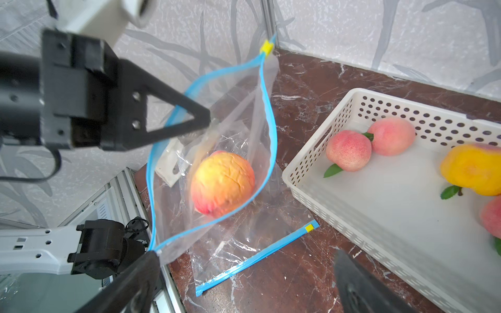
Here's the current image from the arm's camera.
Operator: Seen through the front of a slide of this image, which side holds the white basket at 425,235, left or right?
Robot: Right.
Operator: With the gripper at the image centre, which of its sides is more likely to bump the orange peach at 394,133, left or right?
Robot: Right.
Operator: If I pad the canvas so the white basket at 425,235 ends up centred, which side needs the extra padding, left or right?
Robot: Right.
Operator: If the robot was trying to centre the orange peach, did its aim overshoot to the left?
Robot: Yes.
